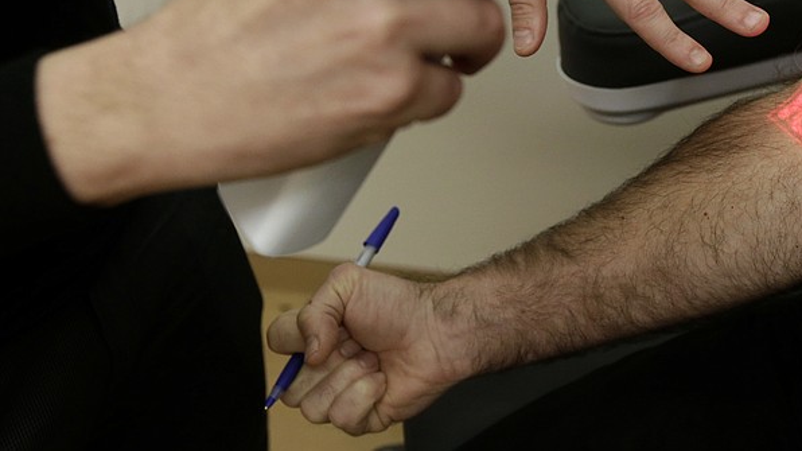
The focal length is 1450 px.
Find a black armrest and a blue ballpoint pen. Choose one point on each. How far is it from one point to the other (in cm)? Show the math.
Black armrest: at (789, 4), depth ≈ 85.6 cm
Blue ballpoint pen: at (359, 260), depth ≈ 81.4 cm
Offset in the image plane ≈ 28.8 cm
Depth offset = 85.6 − 81.4 = 4.2 cm
Total distance = √(offset in the image plane² + depth offset²) = √(28.8² + 4.2²) = 29.1 cm
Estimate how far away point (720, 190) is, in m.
0.835
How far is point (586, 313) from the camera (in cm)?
82.5
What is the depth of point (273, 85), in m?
0.527
